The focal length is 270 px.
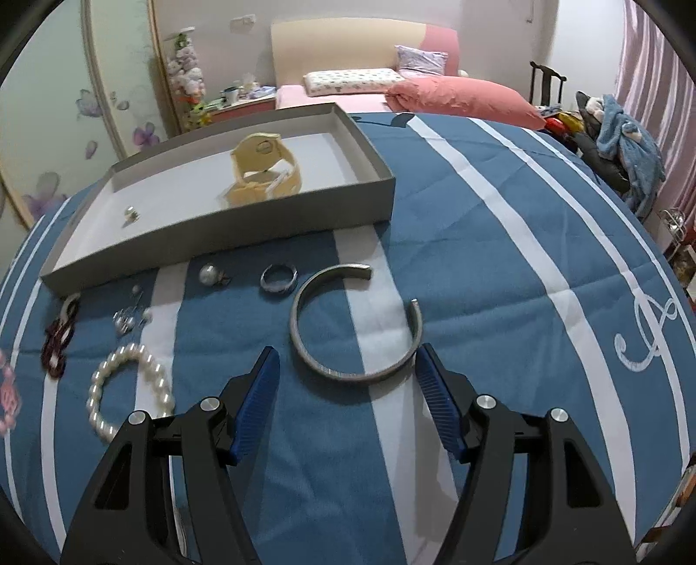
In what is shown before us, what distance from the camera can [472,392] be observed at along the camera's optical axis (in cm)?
8.0

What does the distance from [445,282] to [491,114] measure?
1170 mm

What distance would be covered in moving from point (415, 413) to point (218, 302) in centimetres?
12.2

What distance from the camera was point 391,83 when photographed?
137.2 cm

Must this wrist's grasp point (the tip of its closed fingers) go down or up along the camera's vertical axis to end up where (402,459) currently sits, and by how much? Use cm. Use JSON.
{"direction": "down", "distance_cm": 3.9}

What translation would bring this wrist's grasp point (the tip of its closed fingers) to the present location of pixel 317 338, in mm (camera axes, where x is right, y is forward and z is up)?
(-16, 2, 9)

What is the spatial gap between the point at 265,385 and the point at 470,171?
0.26 m

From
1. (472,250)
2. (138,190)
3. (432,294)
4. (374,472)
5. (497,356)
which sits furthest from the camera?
(138,190)

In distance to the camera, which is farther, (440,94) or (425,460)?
(440,94)

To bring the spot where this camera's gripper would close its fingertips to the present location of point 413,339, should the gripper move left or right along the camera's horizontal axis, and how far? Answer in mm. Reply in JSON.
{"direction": "right", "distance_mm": 31}

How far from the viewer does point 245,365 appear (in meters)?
0.12

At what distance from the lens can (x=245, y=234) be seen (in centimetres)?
16.1

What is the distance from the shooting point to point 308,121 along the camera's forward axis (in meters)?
0.28

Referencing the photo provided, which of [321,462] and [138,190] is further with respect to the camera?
[138,190]

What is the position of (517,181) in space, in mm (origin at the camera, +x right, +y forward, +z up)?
(181, 231, 107)

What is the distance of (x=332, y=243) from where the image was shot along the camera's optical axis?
171mm

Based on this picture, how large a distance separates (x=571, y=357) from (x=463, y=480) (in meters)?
0.10

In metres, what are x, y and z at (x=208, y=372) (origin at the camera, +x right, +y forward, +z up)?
(-0.072, 0.119, -0.046)

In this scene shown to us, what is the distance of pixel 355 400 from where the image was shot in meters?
0.11

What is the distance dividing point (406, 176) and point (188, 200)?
20.4 cm

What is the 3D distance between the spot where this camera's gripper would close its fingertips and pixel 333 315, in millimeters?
23

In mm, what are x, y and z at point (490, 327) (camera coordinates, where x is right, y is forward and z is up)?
(78, 132, -25)

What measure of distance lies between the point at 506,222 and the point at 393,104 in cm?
132.9

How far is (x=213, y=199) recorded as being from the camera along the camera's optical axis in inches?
8.21

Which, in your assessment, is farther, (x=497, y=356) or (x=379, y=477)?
(x=497, y=356)

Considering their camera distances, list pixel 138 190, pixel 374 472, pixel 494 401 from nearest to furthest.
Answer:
pixel 494 401
pixel 374 472
pixel 138 190

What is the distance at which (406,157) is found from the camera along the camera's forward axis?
247mm
